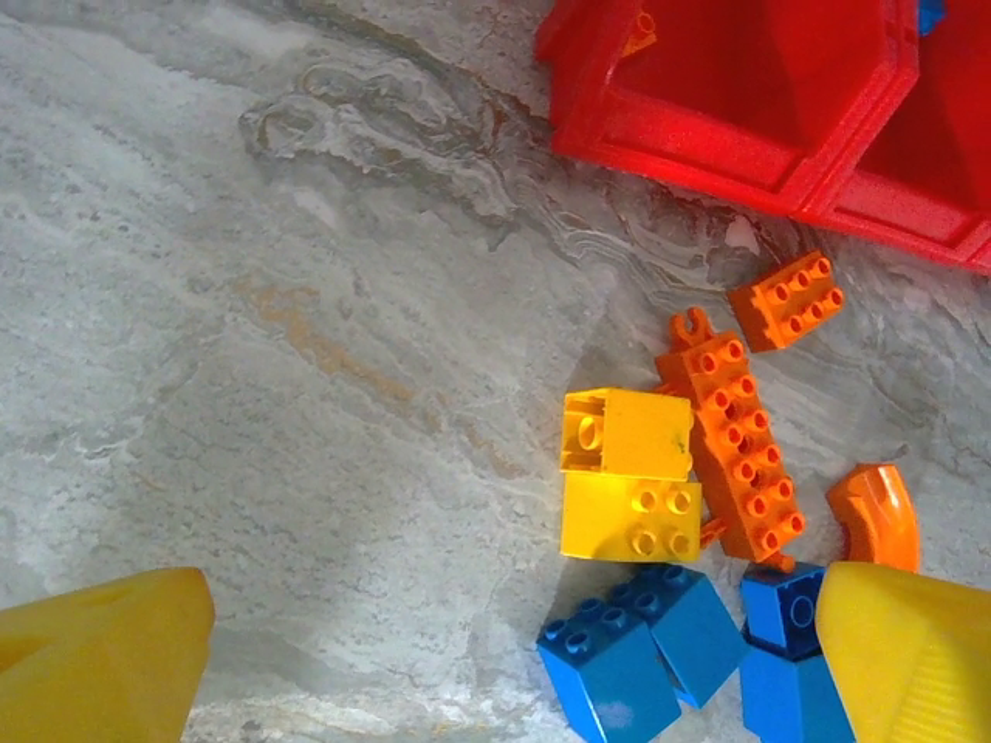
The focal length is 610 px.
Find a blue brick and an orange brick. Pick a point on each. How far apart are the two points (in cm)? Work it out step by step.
Blue brick: at (600, 658), depth ≈ 20.6 cm
Orange brick: at (793, 301), depth ≈ 28.0 cm
Offset across the image ≈ 16.6 cm
Depth offset = 28.0 - 20.6 = 7.4 cm
Straight-line distance = √(offset across the image² + depth offset²) = √(16.6² + 7.4²) = 18.2 cm
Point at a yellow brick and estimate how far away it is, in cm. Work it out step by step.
Pixel: (621, 432)
Opposite edges: (562, 427), (688, 439)
Apparent span = √((688 - 562)² + (439 - 427)²) = 127 px
Real span ≈ 4.9 cm
Depth = focal length · real span / apparent span = 610 · 4.9 / 127 = 23.5 cm
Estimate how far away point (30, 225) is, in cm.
18.1
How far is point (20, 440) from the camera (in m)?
0.175
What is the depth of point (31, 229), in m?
0.181
